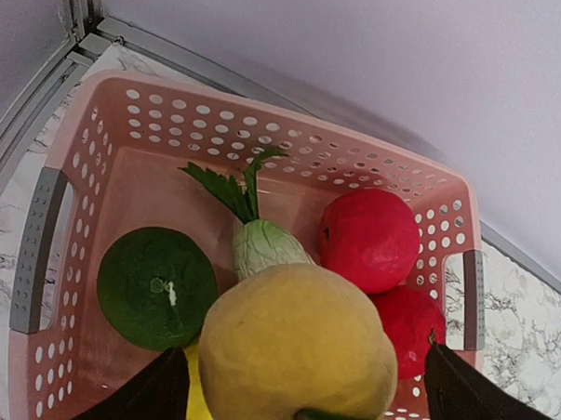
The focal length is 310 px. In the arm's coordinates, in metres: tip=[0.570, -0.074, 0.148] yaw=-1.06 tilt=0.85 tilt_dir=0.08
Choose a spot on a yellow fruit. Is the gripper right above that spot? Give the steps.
Yellow fruit: at (197, 400)
Going straight down, the gripper lands at: (306, 366)
Error right in the picture: about -0.029 m
Error up in the picture: about -0.032 m
Picture right, in the arm's axes = (cos(yaw), sin(yaw)) = (cos(-1.06), sin(-1.06)) = (0.489, -0.872)
Picture up, in the arm's axes = (-sin(yaw), cos(yaw)) = (0.872, 0.489)
Move = error right * picture right + error up * picture up = -0.029 * (0.489, -0.872) + (-0.032) * (0.872, 0.489) = (-0.042, 0.010) m
Goal = tip + move = (0.570, -0.074) + (-0.042, 0.010) = (0.528, -0.064) m
Distance to move = sqrt((-0.042)^2 + 0.010^2) = 0.043 m
Lined up (within 0.02 m)? 0.043 >= 0.02, so no
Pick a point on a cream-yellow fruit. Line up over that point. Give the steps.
Cream-yellow fruit: at (294, 340)
Going straight down, the gripper lands at: (306, 366)
Error right in the picture: about -0.009 m
Error up in the picture: about 0.011 m
Picture right, in the arm's axes = (cos(yaw), sin(yaw)) = (cos(-1.06), sin(-1.06)) = (0.489, -0.872)
Picture up, in the arm's axes = (-sin(yaw), cos(yaw)) = (0.872, 0.489)
Move = error right * picture right + error up * picture up = -0.009 * (0.489, -0.872) + 0.011 * (0.872, 0.489) = (0.005, 0.013) m
Goal = tip + move = (0.570, -0.074) + (0.005, 0.013) = (0.575, -0.061) m
Distance to move = sqrt(0.005^2 + 0.013^2) = 0.014 m
Lined up before the move (within 0.02 m)? 0.014 < 0.02, so yes
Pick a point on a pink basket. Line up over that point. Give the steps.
Pink basket: at (133, 126)
Going straight down, the gripper lands at: (306, 366)
Error right in the picture: about -0.082 m
Error up in the picture: about 0.133 m
Picture right, in the arm's axes = (cos(yaw), sin(yaw)) = (cos(-1.06), sin(-1.06)) = (0.489, -0.872)
Picture up, in the arm's axes = (-sin(yaw), cos(yaw)) = (0.872, 0.489)
Move = error right * picture right + error up * picture up = -0.082 * (0.489, -0.872) + 0.133 * (0.872, 0.489) = (0.076, 0.137) m
Goal = tip + move = (0.570, -0.074) + (0.076, 0.137) = (0.646, 0.063) m
Distance to move = sqrt(0.076^2 + 0.137^2) = 0.157 m
Lined up before the move (within 0.02 m)? 0.157 >= 0.02, so no
